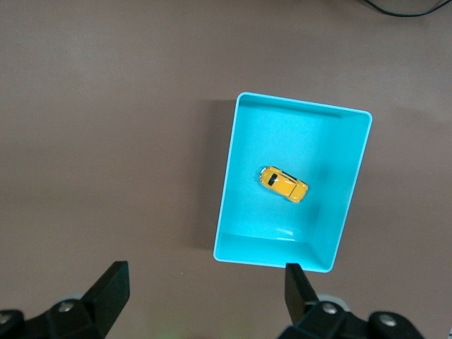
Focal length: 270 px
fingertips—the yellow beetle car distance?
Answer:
408 millimetres
